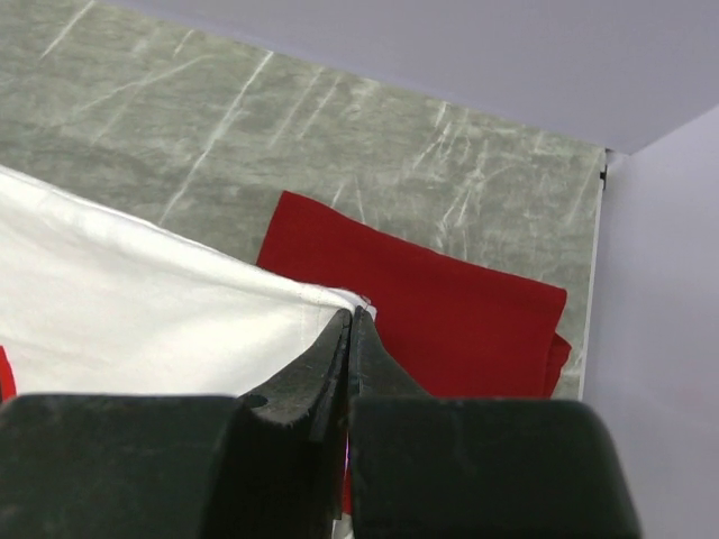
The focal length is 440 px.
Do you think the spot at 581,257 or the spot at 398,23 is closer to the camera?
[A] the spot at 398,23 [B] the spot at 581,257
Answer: A
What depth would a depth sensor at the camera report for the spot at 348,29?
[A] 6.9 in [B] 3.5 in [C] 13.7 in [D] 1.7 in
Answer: C
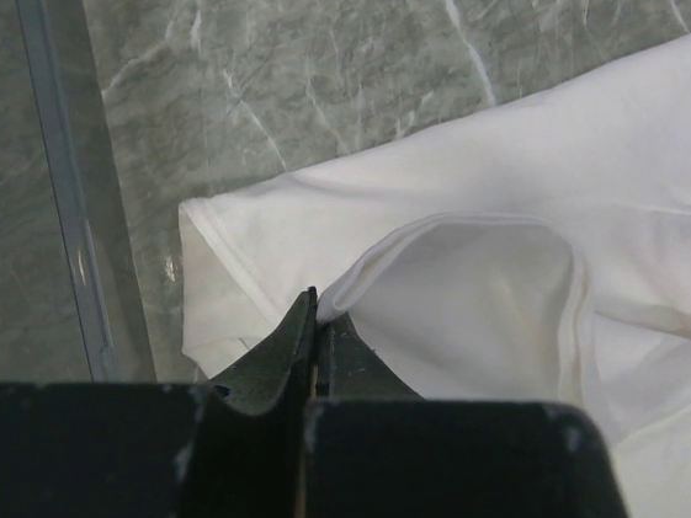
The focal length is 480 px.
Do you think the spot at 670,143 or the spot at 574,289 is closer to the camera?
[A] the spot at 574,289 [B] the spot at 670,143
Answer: A
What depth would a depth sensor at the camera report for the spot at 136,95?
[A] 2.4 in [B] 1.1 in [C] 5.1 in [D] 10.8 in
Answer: D
